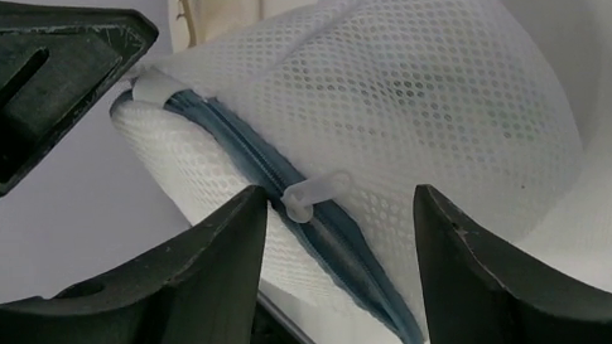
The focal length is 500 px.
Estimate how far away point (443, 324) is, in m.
0.104
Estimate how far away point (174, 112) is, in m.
0.170
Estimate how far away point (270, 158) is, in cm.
15.8
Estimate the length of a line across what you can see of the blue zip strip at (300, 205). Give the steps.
True size ≈ 11.6 cm
Edge pixels: (188, 91), (418, 326)
Size in the image = √((418 − 188)² + (326 − 91)²) = 329 px
